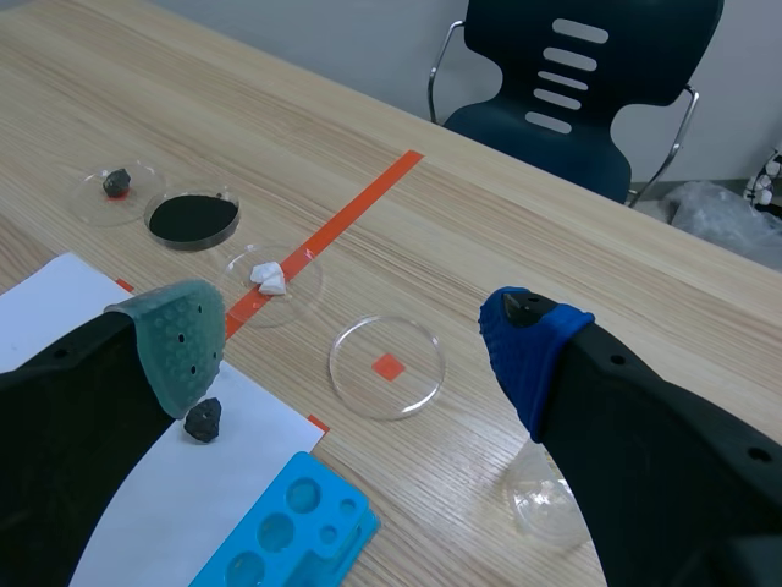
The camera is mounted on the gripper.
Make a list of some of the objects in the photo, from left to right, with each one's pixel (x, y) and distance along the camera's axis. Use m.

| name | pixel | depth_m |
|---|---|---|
| black rock | [116, 184] | 0.467 |
| clear petri dish | [119, 193] | 0.473 |
| white paper sheet | [182, 499] | 0.315 |
| petri dish with black powder | [199, 217] | 0.463 |
| black rock | [202, 423] | 0.331 |
| orange tape strip | [244, 308] | 0.408 |
| white stone | [260, 273] | 0.418 |
| white stone | [275, 285] | 0.411 |
| clear petri dish | [304, 291] | 0.423 |
| clear petri dish | [381, 367] | 0.383 |
| orange tape strip | [387, 366] | 0.384 |
| clear petri dish | [543, 503] | 0.324 |
| dark blue chair | [568, 67] | 0.970 |
| clear plastic bag | [717, 215] | 1.407 |

